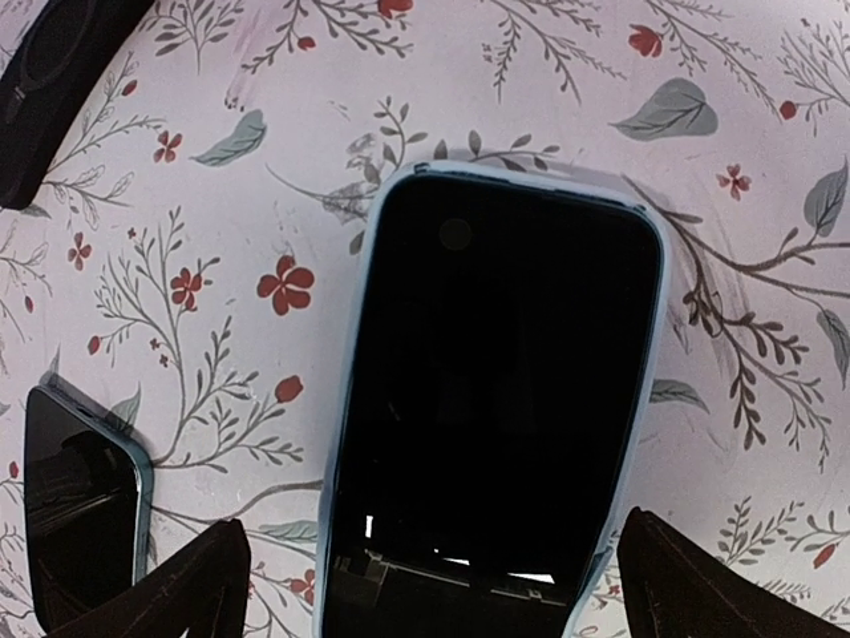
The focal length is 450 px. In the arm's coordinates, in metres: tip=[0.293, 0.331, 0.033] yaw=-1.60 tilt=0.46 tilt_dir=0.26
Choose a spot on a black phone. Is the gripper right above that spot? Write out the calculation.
Black phone: pixel (506, 332)
Spot straight below the gripper: (442, 514)
Offset right in the image: about 0.017 m
Offset up in the image: about 0.049 m
Image right, in the arm's axes = (cos(yaw), sin(yaw)) = (cos(-1.60), sin(-1.60)) = (-0.029, -1.000)
Image up, in the arm's axes = (-sin(yaw), cos(yaw)) = (1.000, -0.029)
Move = offset right * image right + offset up * image up = 0.017 * (-0.029, -1.000) + 0.049 * (1.000, -0.029) = (0.049, -0.018) m
Target = tip + move = (0.293, 0.331) + (0.049, -0.018) = (0.342, 0.313) m
Length of the move = sqrt(0.049^2 + (-0.018)^2) = 0.052 m
Lined up (within 0.02 m)? 0.052 >= 0.02, so no
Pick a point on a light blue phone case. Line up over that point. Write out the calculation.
Light blue phone case: pixel (465, 172)
Spot straight below the gripper: (442, 514)
Offset right in the image: about 0.008 m
Offset up in the image: about 0.088 m
Image right, in the arm's axes = (cos(yaw), sin(yaw)) = (cos(-1.60), sin(-1.60)) = (-0.029, -1.000)
Image up, in the arm's axes = (-sin(yaw), cos(yaw)) = (1.000, -0.029)
Move = offset right * image right + offset up * image up = 0.008 * (-0.029, -1.000) + 0.088 * (1.000, -0.029) = (0.088, -0.011) m
Target = tip + move = (0.293, 0.331) + (0.088, -0.011) = (0.381, 0.320) m
Length of the move = sqrt(0.088^2 + (-0.011)^2) = 0.089 m
Lined up before the move (within 0.02 m)? 0.089 >= 0.02, so no
